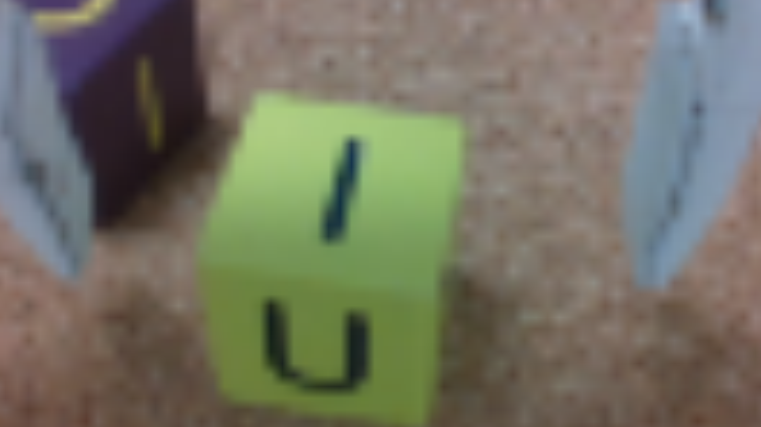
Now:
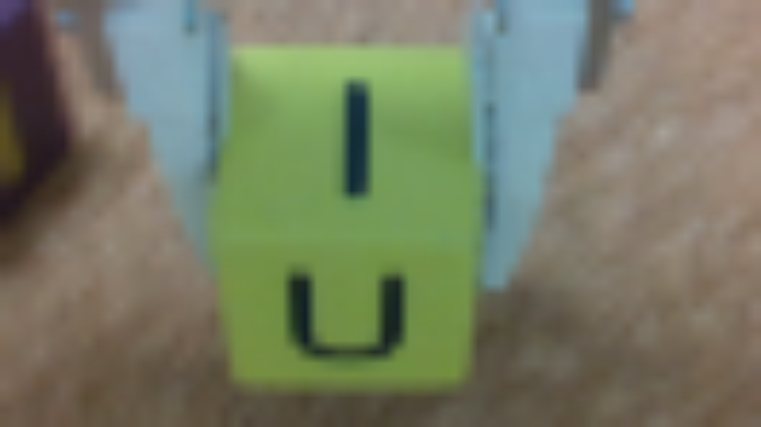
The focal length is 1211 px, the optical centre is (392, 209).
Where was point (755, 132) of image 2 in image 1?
out of view
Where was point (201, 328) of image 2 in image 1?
hidden
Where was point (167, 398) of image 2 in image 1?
hidden
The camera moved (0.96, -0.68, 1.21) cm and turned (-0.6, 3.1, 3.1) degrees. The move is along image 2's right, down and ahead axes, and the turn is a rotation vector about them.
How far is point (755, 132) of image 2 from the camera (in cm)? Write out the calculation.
In image 1: out of view, so can't triangulate
Depth by eye: about 25.0 cm
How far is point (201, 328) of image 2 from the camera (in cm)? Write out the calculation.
In image 1: hidden, so can't triangulate
Depth by eye: about 21.8 cm
